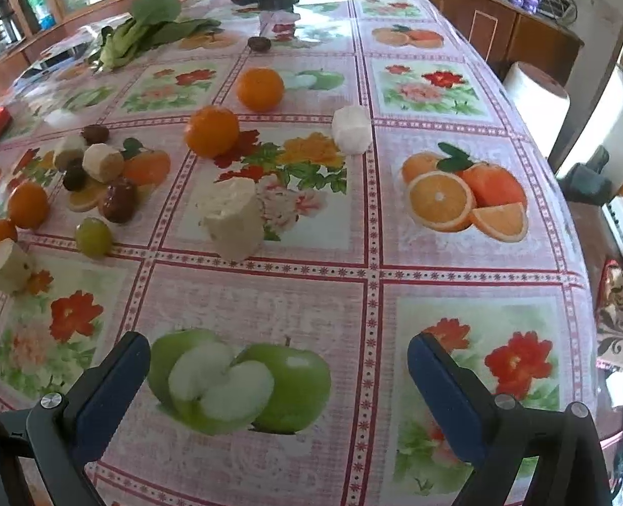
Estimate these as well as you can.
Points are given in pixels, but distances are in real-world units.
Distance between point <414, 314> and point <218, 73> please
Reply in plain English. Between point <414, 314> and point <218, 73>, the distance is 10.7 inches.
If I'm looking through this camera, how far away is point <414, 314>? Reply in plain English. The depth of point <414, 314> is 5.5 inches.
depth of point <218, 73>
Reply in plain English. Looking through the camera, point <218, 73> is about 10.2 inches away.
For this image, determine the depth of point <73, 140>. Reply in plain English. The scene depth at point <73, 140> is 7.0 inches.
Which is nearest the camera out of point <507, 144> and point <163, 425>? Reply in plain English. Of point <163, 425> and point <507, 144>, the one nearer the lens is point <163, 425>.
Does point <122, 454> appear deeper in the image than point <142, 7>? No
